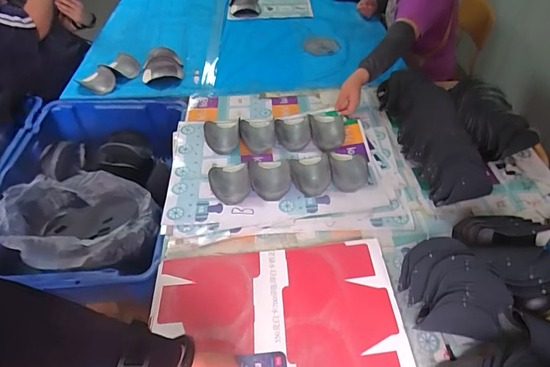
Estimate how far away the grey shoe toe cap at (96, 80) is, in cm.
123.5
